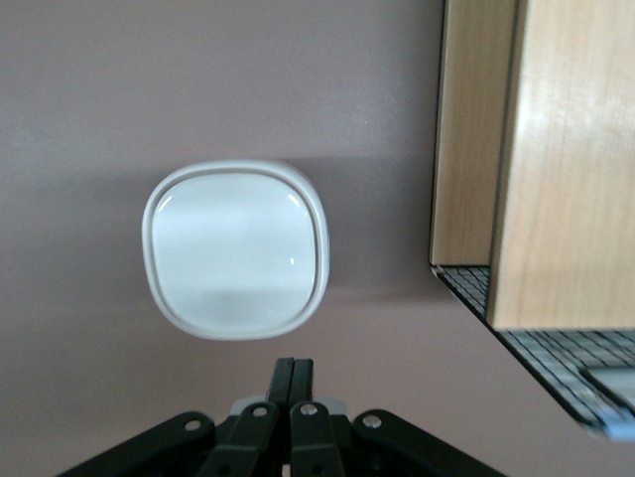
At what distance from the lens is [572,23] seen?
0.702ft

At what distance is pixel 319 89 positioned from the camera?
0.373 m

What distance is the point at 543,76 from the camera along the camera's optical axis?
0.220 m

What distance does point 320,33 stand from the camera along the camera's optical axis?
0.361 metres

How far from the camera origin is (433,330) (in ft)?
1.422

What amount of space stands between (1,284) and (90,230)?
0.122 meters

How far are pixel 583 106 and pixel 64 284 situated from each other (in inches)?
19.46

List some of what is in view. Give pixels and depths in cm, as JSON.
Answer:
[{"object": "tub", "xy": [236, 250], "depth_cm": 27.1}]

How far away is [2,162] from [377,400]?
18.90 inches

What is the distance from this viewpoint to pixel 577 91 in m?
0.223

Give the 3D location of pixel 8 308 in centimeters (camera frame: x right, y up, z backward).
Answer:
(-34.8, -7.7, -42.1)

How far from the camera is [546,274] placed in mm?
248

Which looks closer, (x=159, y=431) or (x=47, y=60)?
(x=159, y=431)

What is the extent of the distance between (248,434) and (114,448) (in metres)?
0.032

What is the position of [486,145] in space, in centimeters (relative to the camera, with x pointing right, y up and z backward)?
(16.1, 9.1, -37.2)

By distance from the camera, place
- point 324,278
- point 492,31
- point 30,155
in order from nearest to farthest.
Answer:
point 324,278 → point 492,31 → point 30,155

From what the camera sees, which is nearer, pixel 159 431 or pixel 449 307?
pixel 159 431

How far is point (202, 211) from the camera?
264 millimetres
